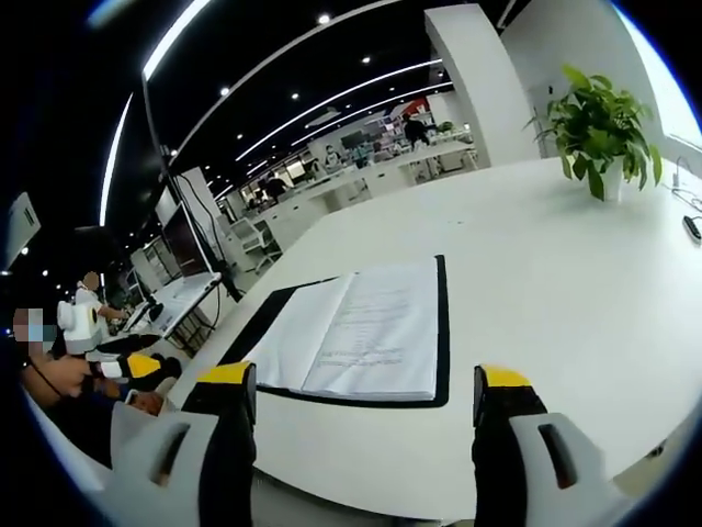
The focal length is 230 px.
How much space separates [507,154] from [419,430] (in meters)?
2.94

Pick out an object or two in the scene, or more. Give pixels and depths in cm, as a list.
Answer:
- folder (351,331): 36.2 cm

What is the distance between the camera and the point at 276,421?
26.2cm

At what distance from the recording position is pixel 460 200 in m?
0.69

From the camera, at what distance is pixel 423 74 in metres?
4.55

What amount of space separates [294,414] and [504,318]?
316 millimetres

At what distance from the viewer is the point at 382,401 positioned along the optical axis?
244 millimetres

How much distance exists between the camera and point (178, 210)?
20.17 inches

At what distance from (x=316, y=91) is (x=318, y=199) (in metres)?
2.93

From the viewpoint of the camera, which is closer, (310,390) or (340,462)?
(340,462)

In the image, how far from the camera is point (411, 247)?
545mm

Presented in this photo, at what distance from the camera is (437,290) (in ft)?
1.21

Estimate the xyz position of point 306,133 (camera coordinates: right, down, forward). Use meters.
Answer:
(-1.485, -3.711, 5.465)

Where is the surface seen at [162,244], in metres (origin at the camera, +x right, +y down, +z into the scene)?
(-4.537, -0.558, 3.851)

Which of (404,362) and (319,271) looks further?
(319,271)

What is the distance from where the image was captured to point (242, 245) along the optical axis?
125.26 inches

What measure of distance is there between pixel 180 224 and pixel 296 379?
594 millimetres

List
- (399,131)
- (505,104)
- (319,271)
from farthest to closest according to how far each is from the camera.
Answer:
1. (399,131)
2. (505,104)
3. (319,271)
